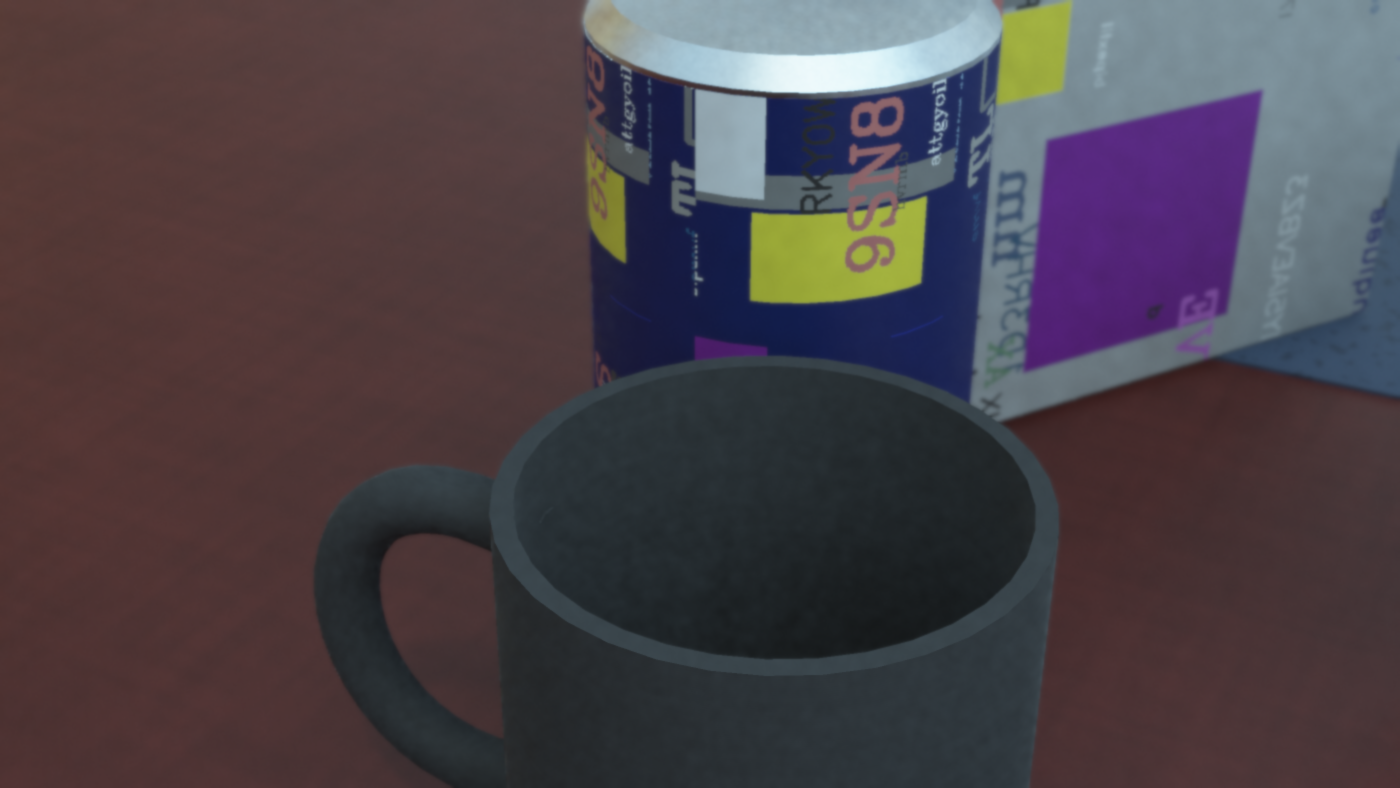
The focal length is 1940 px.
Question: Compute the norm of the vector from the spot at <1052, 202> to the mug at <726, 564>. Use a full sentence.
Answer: The straight-line distance between the spot at <1052, 202> and the mug at <726, 564> is 13.9 centimetres.

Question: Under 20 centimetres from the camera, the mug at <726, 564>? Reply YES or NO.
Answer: NO.

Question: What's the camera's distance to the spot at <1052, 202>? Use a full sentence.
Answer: The spot at <1052, 202> appears at a camera distance of 40.1 centimetres.

